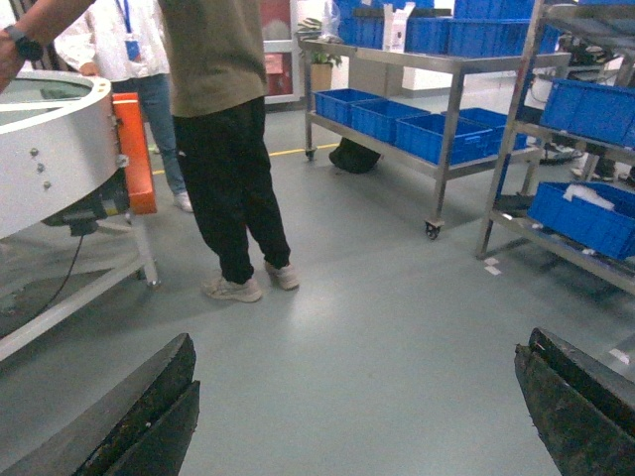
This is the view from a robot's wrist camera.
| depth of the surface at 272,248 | 6 ft. |
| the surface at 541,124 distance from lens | 5 ft. |
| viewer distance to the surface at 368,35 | 8 ft. |
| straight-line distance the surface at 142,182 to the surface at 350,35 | 6 ft. |
